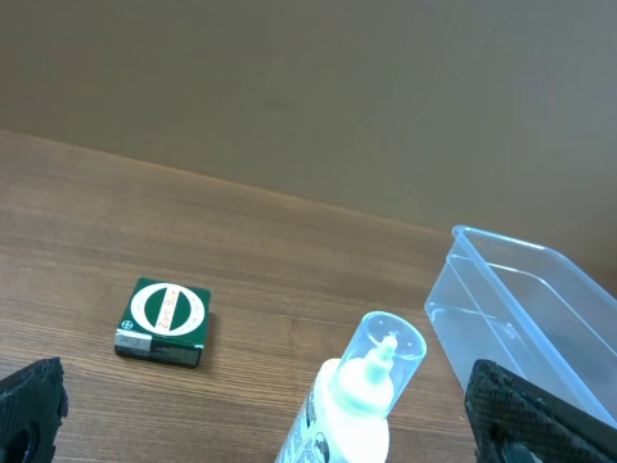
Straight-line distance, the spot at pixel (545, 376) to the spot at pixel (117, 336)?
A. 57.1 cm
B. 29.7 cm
B
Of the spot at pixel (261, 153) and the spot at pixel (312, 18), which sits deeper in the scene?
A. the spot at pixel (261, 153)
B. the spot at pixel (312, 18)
A
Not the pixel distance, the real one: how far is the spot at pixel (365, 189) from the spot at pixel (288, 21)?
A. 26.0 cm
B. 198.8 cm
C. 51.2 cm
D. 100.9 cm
A
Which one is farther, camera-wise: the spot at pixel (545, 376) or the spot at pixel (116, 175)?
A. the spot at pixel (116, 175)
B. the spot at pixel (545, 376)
A
